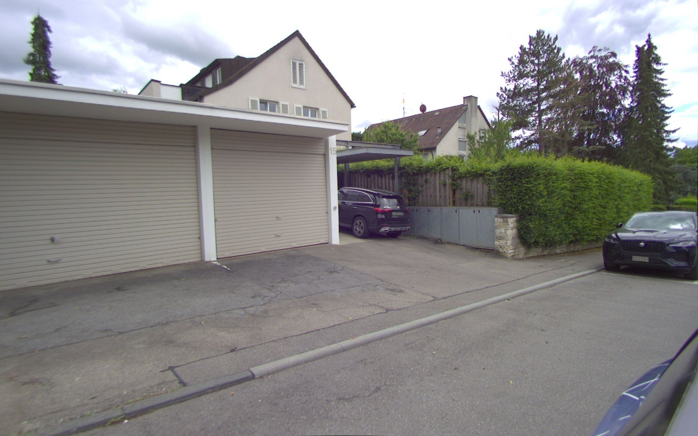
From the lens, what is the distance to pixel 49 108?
6.29m

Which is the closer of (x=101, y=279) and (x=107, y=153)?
(x=101, y=279)

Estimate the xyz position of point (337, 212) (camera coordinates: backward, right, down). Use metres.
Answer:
(-13.17, -0.26, -0.06)

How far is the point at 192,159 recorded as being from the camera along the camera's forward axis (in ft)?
27.2

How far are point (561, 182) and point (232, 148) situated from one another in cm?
974

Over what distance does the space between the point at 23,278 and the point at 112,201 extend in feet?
6.24

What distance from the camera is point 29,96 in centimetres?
567

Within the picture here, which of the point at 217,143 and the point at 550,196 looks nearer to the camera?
the point at 217,143

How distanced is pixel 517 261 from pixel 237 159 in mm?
7934

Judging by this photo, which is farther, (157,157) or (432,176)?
(432,176)

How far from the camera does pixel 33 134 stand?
648 centimetres

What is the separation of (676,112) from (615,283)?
36.8m

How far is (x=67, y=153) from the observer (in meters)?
6.82

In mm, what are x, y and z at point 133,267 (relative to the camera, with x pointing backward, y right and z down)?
(-7557, -4422, 1083)

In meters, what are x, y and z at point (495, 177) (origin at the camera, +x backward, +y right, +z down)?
(-11.67, 4.88, -1.13)

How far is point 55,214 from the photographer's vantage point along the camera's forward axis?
6.73m

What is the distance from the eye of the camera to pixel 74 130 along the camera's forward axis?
22.5 ft

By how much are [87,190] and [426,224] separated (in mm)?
10049

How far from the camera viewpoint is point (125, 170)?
7.43m

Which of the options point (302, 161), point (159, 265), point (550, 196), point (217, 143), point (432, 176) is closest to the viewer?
point (159, 265)

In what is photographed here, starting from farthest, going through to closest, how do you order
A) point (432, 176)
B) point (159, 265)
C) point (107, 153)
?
point (432, 176) → point (159, 265) → point (107, 153)

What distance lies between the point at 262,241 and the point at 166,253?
2.32 metres

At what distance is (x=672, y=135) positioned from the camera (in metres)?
33.1
